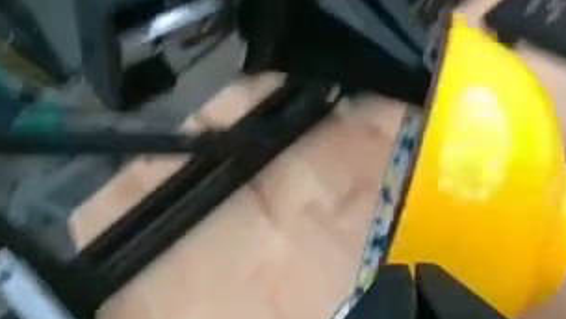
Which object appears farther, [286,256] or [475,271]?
[286,256]

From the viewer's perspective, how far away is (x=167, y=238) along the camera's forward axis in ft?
2.011

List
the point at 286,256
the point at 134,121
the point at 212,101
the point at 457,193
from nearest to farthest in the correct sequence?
the point at 457,193 < the point at 286,256 < the point at 134,121 < the point at 212,101

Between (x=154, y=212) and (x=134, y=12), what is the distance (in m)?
0.450

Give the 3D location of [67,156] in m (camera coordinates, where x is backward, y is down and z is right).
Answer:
(-0.544, -0.001, -0.182)

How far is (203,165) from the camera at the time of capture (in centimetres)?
64.0

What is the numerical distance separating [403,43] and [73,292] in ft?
1.531

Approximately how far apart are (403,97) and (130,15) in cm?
10.3

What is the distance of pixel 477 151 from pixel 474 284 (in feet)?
0.113

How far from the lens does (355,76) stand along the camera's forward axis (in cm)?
23.8

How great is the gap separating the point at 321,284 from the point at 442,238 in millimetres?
335

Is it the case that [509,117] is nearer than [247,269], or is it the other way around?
[509,117]

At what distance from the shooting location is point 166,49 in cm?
22.7

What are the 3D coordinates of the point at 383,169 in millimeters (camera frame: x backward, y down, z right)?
(-519, 9, 89)

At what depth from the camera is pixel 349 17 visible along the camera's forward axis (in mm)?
225

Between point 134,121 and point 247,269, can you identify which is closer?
point 247,269

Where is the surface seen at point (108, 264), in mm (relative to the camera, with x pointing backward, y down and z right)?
(-620, 105, -171)

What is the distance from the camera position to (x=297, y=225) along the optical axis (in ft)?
1.746

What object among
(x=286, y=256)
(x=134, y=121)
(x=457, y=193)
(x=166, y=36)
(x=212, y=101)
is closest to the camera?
(x=457, y=193)

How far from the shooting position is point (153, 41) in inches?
8.71

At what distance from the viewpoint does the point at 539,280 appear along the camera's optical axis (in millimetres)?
159

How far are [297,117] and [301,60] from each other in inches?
14.58

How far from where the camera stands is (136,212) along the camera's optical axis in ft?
2.153
